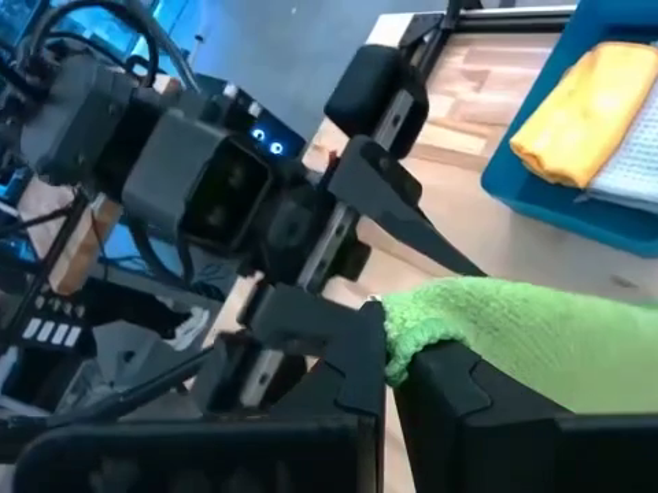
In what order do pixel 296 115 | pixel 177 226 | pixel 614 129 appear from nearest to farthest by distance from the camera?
pixel 177 226 < pixel 614 129 < pixel 296 115

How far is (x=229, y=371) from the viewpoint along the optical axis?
0.663 feet

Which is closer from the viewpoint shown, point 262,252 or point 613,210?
point 262,252

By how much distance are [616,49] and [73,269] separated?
5.026 feet

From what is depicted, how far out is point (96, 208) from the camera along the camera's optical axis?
4.756ft

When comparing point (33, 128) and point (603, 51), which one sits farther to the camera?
point (603, 51)

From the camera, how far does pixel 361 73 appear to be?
201 millimetres

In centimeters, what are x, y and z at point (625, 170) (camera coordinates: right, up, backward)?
(28.8, 7.4, -41.2)

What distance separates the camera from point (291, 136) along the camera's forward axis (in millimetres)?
2189

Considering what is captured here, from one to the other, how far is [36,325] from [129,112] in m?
1.607

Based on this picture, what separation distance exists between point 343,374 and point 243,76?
325.9cm

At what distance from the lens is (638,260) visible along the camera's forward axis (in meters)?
0.407

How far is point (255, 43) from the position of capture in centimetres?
310.9

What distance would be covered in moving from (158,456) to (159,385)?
0.593 meters

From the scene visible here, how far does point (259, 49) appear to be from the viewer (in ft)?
9.938

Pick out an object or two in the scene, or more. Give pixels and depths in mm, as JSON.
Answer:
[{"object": "orange towel", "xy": [590, 107], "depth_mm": 441}]

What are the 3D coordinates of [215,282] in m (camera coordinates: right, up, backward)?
(-0.457, -0.147, -1.844)

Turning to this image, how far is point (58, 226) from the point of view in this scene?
1551mm
